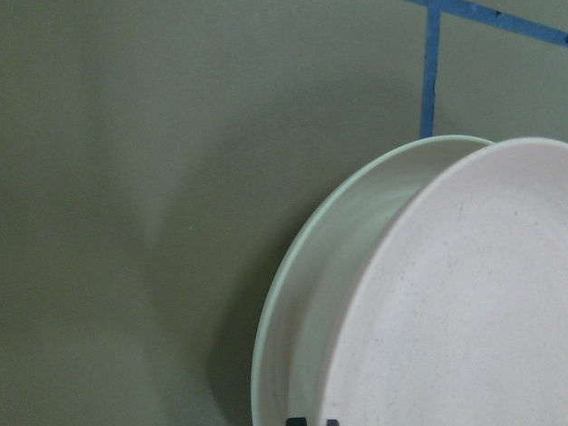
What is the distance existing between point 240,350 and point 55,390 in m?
0.079

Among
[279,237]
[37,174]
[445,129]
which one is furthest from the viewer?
[445,129]

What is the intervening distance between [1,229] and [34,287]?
2.5cm

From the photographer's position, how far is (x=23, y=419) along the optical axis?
0.165 meters

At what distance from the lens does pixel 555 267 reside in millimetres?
216

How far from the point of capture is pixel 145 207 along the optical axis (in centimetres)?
17.8

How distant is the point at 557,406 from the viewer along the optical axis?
0.214 meters

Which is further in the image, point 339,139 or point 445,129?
point 445,129

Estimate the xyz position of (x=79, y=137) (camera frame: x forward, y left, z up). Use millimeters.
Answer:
(165, 80, 29)

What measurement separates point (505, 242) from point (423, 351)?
0.066 meters

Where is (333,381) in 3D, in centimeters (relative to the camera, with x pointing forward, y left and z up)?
(15.7, -1.9, -6.3)

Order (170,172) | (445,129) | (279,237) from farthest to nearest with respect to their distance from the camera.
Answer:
(445,129), (279,237), (170,172)

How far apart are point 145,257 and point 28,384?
0.066 meters

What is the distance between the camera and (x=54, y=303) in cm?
16.7

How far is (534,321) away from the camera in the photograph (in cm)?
21.1

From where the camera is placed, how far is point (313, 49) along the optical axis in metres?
0.204

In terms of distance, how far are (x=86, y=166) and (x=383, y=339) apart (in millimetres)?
139

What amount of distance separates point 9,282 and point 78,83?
3.18 inches

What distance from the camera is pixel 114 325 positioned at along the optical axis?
177 mm

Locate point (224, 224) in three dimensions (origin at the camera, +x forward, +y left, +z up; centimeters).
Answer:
(19.3, 2.7, -0.5)

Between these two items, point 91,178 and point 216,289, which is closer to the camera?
point 91,178

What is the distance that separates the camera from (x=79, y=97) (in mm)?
164

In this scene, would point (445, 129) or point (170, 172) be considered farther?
point (445, 129)
